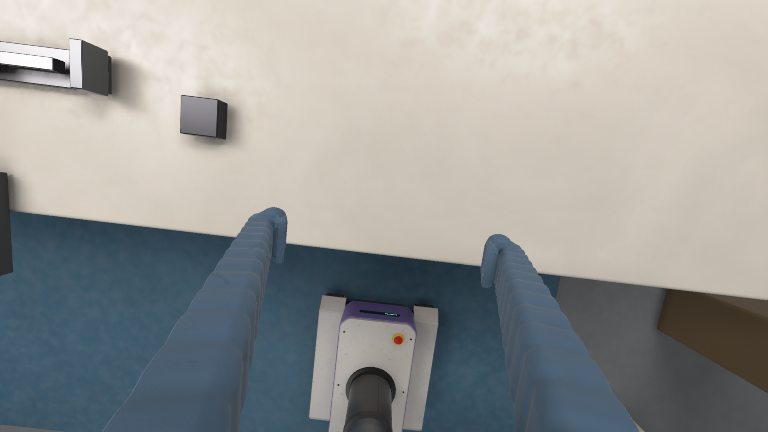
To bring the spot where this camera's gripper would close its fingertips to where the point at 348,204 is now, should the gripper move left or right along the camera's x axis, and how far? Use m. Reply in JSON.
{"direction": "left", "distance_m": 0.063}

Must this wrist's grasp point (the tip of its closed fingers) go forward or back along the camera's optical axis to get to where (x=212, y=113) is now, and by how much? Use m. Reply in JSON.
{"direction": "forward", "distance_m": 0.178}

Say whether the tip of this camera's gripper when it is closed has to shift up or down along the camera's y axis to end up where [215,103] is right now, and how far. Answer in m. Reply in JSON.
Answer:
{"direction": "up", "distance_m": 0.205}

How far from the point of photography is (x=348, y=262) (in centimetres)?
136.4

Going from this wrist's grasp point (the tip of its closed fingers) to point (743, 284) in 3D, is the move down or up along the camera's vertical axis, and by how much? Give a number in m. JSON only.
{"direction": "down", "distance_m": 0.096}

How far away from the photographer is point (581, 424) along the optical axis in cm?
7.3

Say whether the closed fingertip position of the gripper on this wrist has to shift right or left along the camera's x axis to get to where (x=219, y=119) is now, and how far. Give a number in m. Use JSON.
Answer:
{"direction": "left", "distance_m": 0.265}

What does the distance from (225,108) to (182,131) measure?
0.248 ft

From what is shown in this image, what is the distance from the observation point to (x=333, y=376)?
1.30 metres

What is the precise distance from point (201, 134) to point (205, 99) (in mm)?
55

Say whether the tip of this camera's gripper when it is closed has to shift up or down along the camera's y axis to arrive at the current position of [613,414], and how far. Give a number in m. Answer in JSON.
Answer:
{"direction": "down", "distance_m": 0.023}

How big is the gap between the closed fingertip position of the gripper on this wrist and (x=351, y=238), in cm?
24.5

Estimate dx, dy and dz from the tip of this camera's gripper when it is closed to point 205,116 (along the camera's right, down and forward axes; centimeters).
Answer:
(-28.4, -18.6, 17.9)

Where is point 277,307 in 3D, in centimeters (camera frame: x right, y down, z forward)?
(-49.1, 42.2, 139.6)

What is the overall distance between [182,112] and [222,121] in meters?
0.06

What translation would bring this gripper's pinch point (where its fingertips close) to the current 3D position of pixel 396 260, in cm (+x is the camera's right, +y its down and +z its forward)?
(5.5, 17.2, 106.0)

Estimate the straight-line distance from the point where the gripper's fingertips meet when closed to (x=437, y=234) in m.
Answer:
0.25

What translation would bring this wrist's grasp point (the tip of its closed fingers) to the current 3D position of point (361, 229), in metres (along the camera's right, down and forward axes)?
(-0.041, -0.004, 0.235)

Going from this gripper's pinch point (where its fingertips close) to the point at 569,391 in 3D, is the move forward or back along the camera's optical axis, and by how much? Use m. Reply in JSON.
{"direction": "back", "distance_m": 0.218}

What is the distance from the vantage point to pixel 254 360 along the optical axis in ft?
4.71
